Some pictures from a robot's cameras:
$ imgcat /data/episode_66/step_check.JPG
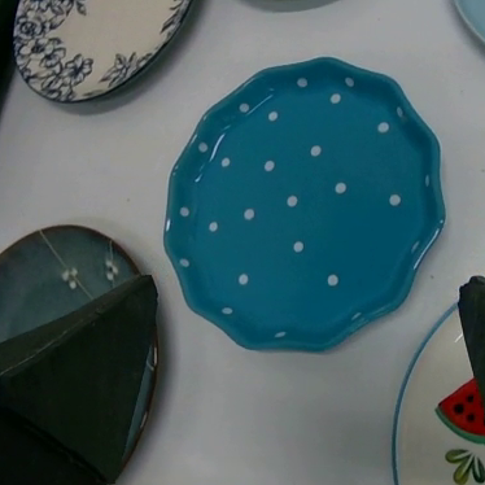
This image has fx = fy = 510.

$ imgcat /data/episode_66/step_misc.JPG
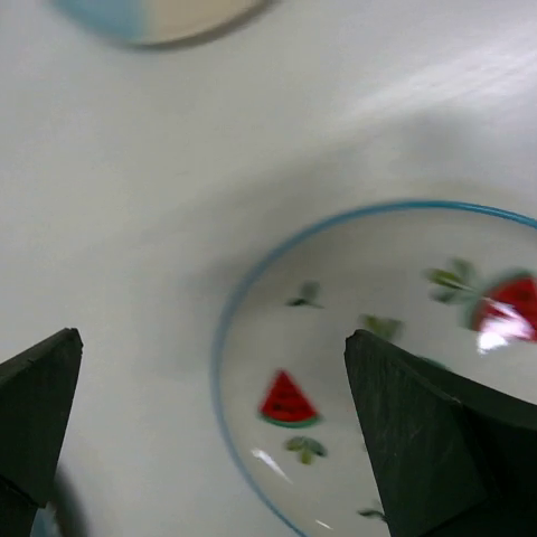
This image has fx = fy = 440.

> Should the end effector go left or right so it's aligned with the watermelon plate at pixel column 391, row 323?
right
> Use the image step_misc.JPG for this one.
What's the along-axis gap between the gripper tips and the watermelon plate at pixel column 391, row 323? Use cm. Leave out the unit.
3.9
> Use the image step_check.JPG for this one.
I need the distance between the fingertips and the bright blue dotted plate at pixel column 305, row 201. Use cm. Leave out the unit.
19.8
